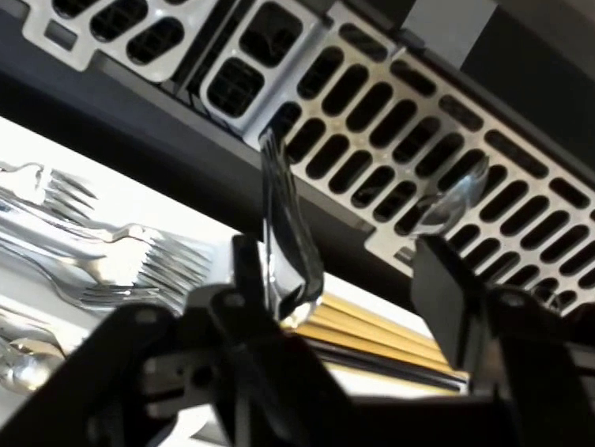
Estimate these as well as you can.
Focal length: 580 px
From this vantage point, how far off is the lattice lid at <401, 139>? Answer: 9.5 inches
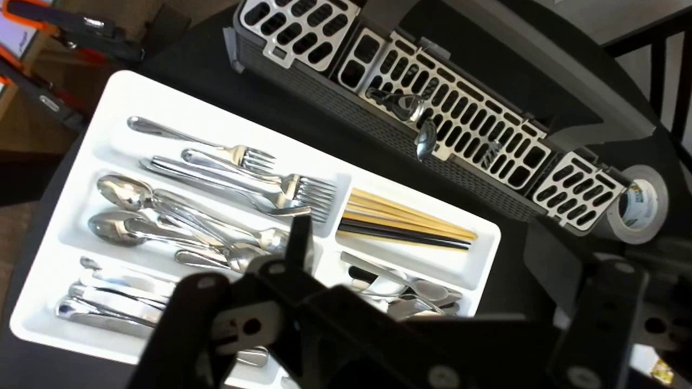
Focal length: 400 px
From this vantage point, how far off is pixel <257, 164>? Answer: 18.9 inches
